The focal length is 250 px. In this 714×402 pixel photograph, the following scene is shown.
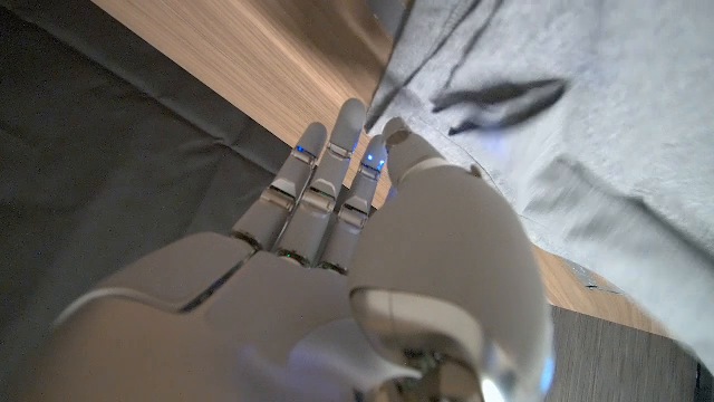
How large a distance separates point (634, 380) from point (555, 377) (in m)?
0.333

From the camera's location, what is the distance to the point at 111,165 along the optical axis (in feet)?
0.842

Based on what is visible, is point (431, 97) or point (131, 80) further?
point (131, 80)

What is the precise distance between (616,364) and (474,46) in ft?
5.773

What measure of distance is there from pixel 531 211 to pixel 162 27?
0.381 metres

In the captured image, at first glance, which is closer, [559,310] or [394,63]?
[394,63]

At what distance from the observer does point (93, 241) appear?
0.247m

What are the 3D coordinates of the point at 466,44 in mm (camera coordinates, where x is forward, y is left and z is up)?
(133, -61, 81)

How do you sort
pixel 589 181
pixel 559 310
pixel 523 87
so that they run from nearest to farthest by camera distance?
1. pixel 523 87
2. pixel 589 181
3. pixel 559 310

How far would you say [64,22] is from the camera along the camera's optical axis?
9.79 inches

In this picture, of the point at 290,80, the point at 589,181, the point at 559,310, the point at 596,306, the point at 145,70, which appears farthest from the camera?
the point at 559,310

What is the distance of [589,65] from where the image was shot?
0.112 metres

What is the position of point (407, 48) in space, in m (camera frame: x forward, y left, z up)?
(0.153, -0.034, 0.090)

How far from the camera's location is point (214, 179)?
0.312 m

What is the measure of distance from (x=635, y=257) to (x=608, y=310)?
0.340 metres

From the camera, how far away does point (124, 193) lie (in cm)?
26.1

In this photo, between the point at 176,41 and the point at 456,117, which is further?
the point at 176,41

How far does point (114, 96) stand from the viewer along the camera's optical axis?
0.262 meters

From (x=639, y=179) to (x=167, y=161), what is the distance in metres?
0.412

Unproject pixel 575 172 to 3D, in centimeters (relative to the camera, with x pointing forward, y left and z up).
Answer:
(16.3, -14.7, 2.1)

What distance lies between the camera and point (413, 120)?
192mm

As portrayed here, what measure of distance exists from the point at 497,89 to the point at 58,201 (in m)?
0.378

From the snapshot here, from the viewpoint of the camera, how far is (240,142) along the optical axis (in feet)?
1.098
